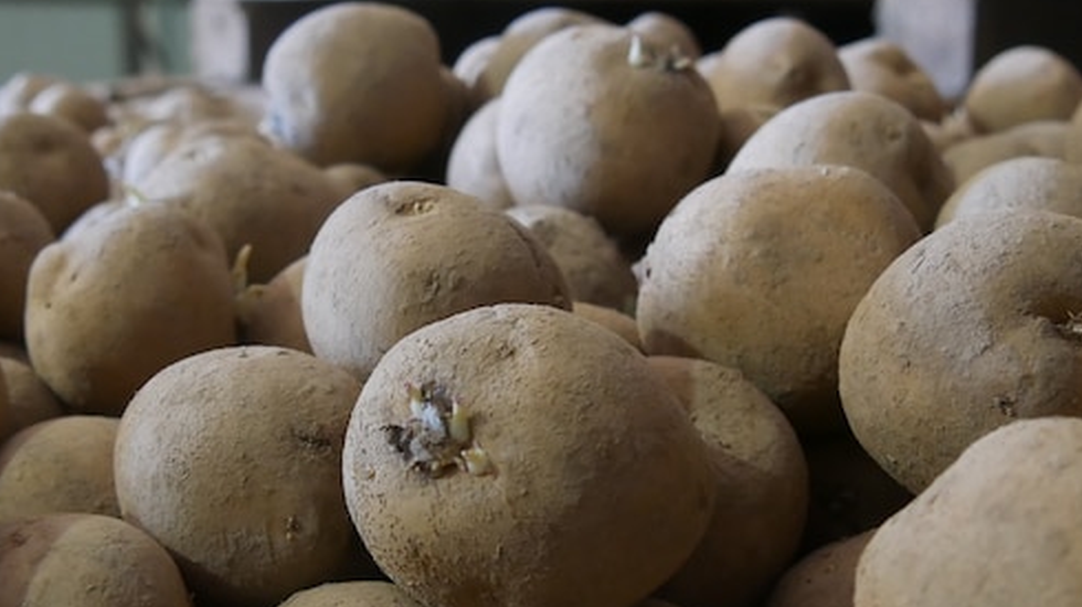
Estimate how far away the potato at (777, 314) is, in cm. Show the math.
Edges: (866, 172), (768, 398)
True size ≈ 5.3 cm
Size in pixels = √((866 - 768)² + (398 - 172)²) = 246 px
Focal length ≈ 1420 px
Distance from the camera = focal length · true size / size in pixels = 1420 · 5.3 / 246 = 30.6 cm
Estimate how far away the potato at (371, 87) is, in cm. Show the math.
Edges: (261, 87), (456, 87)
True size ≈ 6.4 cm
Size in pixels = 456 - 261 = 195 px
Distance from the camera = focal length · true size / size in pixels = 1420 · 6.4 / 195 = 46.6 cm
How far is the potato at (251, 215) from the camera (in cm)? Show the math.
Edges: (171, 151), (306, 252)
True size ≈ 4.8 cm
Size in pixels = √((306 - 171)² + (252 - 151)²) = 169 px
Distance from the camera = focal length · true size / size in pixels = 1420 · 4.8 / 169 = 40.3 cm
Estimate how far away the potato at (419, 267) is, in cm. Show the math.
Edges: (304, 332), (547, 252)
True size ≈ 5.4 cm
Size in pixels = √((547 - 304)² + (332 - 252)²) = 256 px
Distance from the camera = focal length · true size / size in pixels = 1420 · 5.4 / 256 = 30.0 cm
